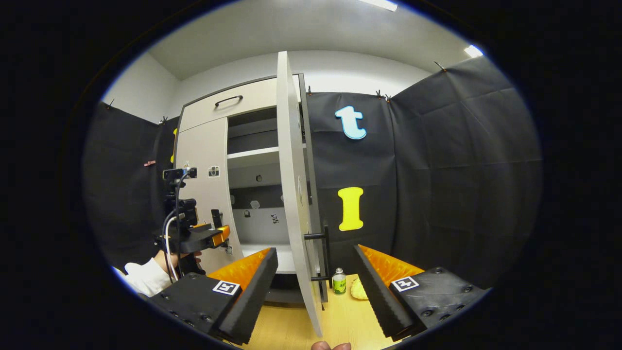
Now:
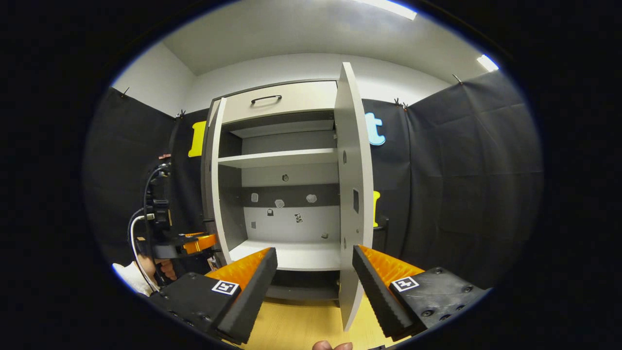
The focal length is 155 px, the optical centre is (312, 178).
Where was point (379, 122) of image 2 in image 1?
[359, 115]
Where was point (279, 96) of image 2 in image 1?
[240, 96]
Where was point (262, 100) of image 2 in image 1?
[224, 102]
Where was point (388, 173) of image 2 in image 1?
[372, 168]
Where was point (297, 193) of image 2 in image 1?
[271, 193]
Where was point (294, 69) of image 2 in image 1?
[272, 67]
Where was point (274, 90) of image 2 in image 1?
[237, 91]
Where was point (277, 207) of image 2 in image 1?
[253, 208]
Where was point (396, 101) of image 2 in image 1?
[378, 93]
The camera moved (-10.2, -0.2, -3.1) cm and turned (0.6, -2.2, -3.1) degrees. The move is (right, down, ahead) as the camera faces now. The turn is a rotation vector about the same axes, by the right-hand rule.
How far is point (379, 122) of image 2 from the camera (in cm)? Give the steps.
In image 1: (359, 115)
Lens distortion: too large to triangulate
Depth ≈ 104.4 cm
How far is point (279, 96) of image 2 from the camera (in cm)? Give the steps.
In image 1: (240, 96)
Lens distortion: too large to triangulate
Depth ≈ 48.4 cm
